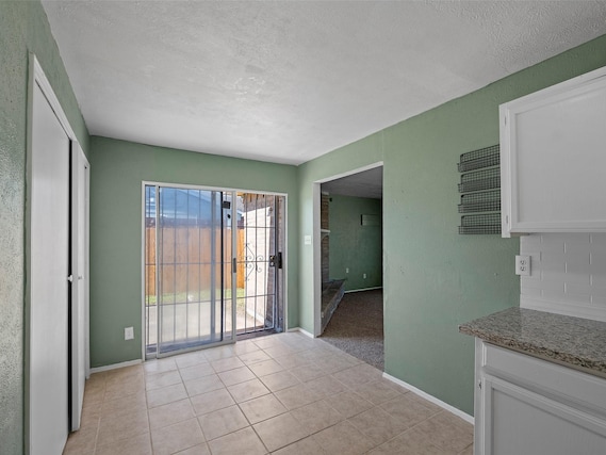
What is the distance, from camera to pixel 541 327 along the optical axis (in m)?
1.53

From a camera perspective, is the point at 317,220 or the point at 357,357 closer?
the point at 357,357

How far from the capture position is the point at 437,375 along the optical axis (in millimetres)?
2454

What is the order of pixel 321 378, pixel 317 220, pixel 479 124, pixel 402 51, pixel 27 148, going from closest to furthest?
pixel 27 148
pixel 402 51
pixel 479 124
pixel 321 378
pixel 317 220

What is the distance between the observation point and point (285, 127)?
2.93m

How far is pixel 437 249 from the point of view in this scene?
2.48 meters

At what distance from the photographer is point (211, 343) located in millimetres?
3761

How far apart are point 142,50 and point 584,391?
105 inches

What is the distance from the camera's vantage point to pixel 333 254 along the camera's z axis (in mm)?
7237

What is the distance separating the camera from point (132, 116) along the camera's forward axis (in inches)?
105

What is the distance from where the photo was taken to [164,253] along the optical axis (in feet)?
11.6

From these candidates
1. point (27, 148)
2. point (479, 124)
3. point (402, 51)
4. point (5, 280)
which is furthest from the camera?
point (479, 124)

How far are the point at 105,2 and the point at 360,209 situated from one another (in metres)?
6.79

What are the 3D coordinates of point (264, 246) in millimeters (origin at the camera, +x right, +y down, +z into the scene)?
(-546, 275, 4359)

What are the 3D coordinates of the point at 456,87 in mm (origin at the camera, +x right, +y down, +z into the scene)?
(1104, -1003, 2165)

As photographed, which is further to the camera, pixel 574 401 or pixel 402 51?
pixel 402 51

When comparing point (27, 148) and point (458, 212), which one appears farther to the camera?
point (458, 212)

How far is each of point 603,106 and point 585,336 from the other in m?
1.08

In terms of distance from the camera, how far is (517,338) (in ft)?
4.56

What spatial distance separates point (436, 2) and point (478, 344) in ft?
5.47

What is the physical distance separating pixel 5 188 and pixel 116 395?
237cm

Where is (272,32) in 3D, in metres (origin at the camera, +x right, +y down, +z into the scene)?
(-0.16, -1.01, 1.58)
